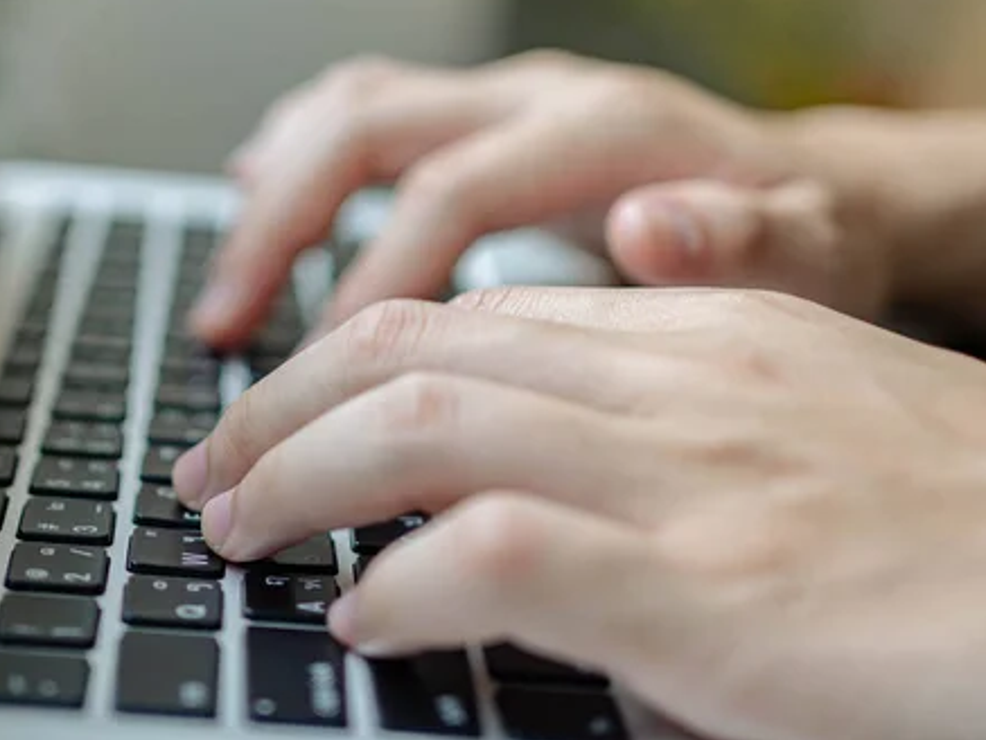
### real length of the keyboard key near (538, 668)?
0.8 inches

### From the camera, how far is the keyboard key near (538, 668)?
14.2 inches

